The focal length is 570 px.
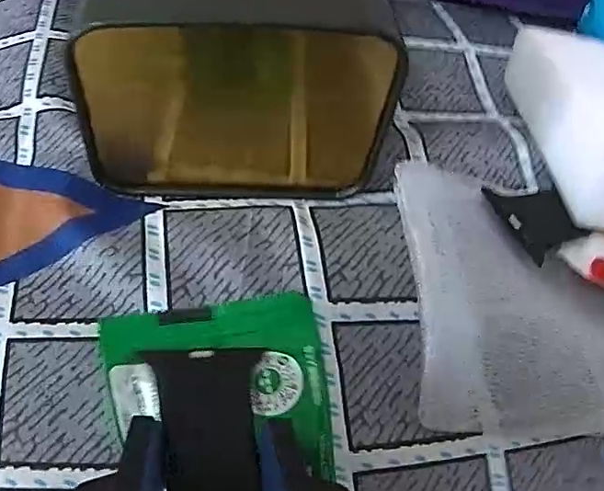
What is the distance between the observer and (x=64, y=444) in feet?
0.385

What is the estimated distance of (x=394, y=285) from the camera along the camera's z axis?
6.17 inches

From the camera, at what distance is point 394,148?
186 millimetres

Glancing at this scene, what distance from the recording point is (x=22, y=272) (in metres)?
0.140

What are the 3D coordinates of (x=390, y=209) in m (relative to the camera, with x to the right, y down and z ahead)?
(0.027, -0.011, 0.171)

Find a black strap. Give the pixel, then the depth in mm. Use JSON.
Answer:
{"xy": [208, 436], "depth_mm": 112}

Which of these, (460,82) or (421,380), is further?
(460,82)

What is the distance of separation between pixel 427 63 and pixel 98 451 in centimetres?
18.2

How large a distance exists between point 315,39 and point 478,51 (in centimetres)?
13.5

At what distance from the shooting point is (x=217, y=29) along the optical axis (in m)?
0.116

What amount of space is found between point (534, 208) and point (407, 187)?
43mm

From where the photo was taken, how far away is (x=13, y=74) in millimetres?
177

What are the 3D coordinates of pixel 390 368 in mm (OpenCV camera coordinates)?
(23, 31, 143)

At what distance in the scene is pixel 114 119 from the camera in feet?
0.450

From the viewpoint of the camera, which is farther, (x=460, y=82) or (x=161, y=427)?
(x=460, y=82)

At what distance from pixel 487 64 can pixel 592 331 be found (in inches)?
4.69

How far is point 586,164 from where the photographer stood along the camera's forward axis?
0.164 metres
